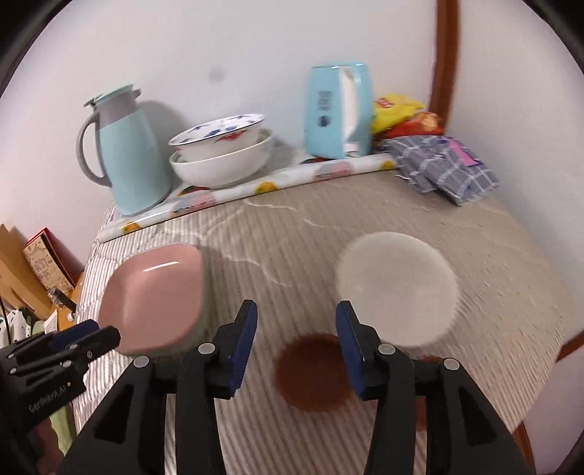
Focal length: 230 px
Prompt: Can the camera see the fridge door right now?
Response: No

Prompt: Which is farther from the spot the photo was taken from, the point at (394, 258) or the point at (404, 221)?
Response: The point at (404, 221)

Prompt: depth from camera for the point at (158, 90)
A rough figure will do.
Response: 12 inches

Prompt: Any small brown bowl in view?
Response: Yes

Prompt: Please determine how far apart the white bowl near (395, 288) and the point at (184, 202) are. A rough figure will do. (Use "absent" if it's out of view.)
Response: 13 inches

